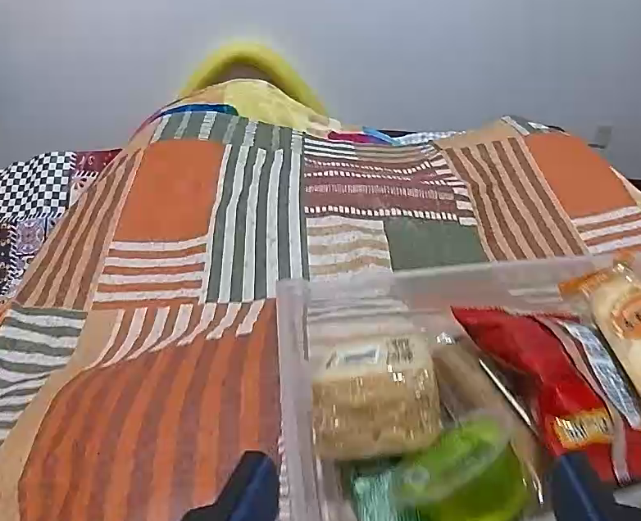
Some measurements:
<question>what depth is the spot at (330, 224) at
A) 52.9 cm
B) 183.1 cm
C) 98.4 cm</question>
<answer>A</answer>
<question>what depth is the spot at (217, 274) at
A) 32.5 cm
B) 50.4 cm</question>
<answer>B</answer>
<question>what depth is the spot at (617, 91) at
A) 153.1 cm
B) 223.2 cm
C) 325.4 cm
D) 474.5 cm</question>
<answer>A</answer>
